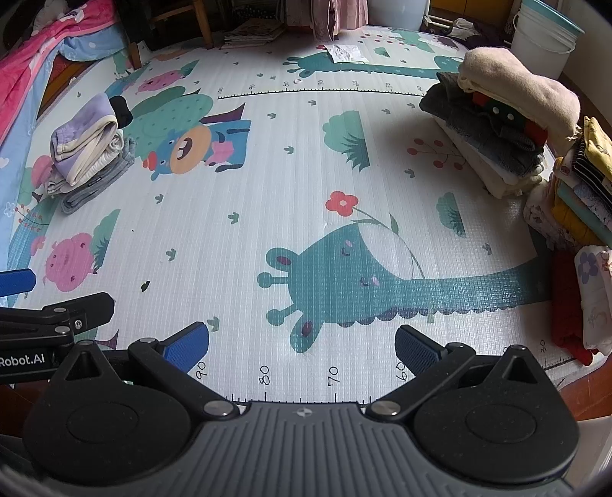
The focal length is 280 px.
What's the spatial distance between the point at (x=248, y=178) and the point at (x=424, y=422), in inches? approx. 21.3 in
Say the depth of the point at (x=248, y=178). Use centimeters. approx. 54.0 cm
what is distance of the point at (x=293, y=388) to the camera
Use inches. approx. 14.5 in
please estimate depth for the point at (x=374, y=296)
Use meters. approx. 0.423 m
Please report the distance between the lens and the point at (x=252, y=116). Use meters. approx. 0.635 m
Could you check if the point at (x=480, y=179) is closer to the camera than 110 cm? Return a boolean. true
